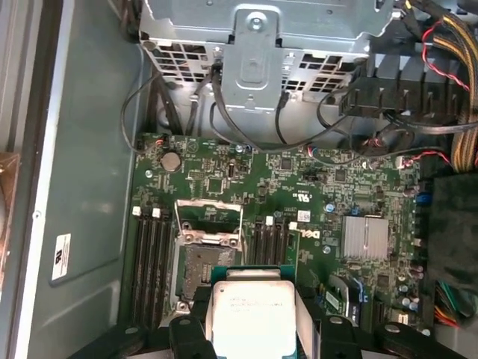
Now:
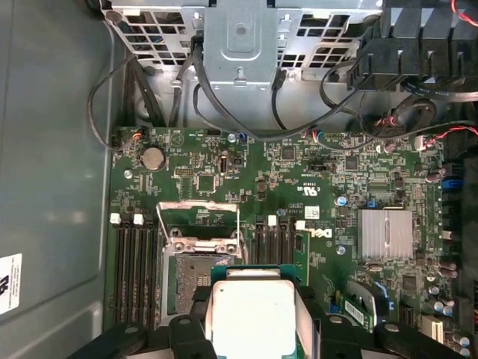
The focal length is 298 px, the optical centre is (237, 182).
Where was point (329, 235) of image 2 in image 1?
[317, 237]
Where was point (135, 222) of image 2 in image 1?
[153, 215]
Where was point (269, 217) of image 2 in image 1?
[267, 217]
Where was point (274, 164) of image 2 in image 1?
[274, 173]
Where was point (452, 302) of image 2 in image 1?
[417, 299]
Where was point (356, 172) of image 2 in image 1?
[344, 183]
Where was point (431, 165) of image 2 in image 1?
[408, 182]
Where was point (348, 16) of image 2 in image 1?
[341, 57]
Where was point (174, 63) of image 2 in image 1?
[193, 80]
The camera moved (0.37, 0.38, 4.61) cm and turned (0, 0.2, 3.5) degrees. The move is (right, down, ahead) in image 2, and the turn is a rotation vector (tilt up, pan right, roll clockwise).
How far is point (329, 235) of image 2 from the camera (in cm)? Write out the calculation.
In image 1: (317, 237)
Lens distortion: small
With the camera's turn undone = (317, 237) rotated by (0, -0.2, -3.5) degrees = (319, 232)
Shift in x = 319 − 329 = -10 px
Pixels from centre = 319 − 237 = 82 px
Depth = (focal length × move right − pixels from centre × move ahead) / shift = (298 × 0.37 − 82 × 4.61) / (-10) = (110.26 − 378.02) / (-10) = -267.76 / (-10) = 26.8 cm
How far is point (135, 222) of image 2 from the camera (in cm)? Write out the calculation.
In image 1: (153, 215)
Lens distortion: small
With the camera's turn undone = (153, 215) rotated by (0, -0.2, -3.5) degrees = (154, 220)
Shift in x = 154 − 135 = 19 px
Pixels from centre = 154 − 237 = -83 px
Depth = (focal length × move right − pixels from centre × move ahead) / shift = (298 × 0.37 − (-83) × 4.61) / 19 = (110.26 − (-382.63)) / 19 = 492.89 / 19 = 25.9 cm
